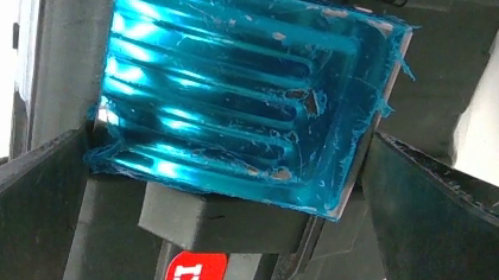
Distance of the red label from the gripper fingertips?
My estimate: 10.7 cm.
